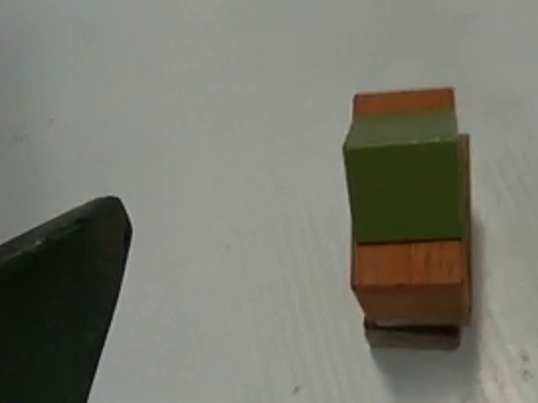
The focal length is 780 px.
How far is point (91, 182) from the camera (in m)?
0.313
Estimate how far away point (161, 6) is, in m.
0.354
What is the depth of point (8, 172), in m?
0.321
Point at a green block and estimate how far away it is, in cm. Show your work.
Position in the image: (404, 166)
Endpoints: (401, 114), (409, 241)
Size in pixels = sqrt((409 - 401)^2 + (241 - 114)^2) = 127 px
Actual size ≈ 3.5 cm
Distance = focal length * actual size / size in pixels = 780 * 3.5 / 127 = 21.5 cm
